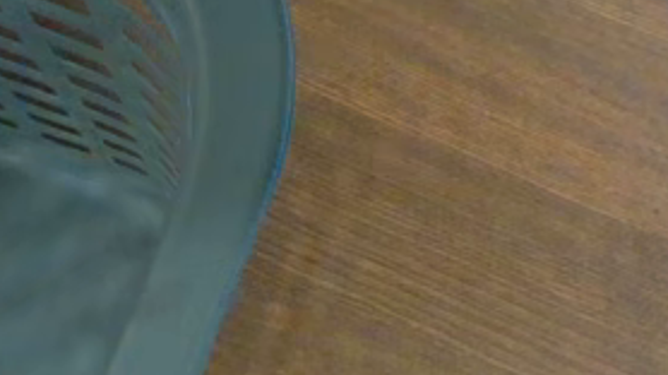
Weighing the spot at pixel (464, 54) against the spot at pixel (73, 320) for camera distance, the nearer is the spot at pixel (73, 320).
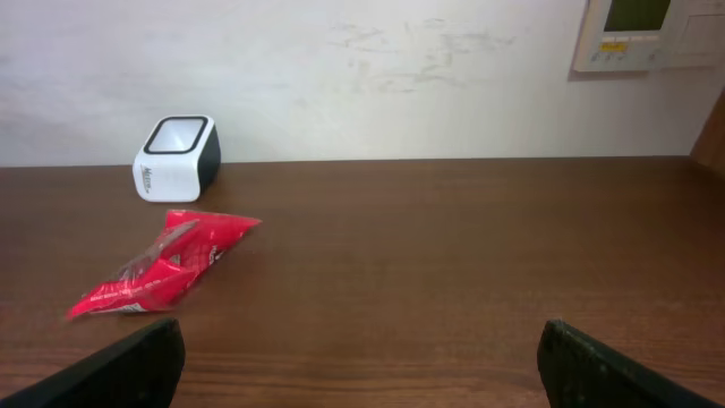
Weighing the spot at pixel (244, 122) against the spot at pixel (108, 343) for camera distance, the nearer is the spot at pixel (108, 343).
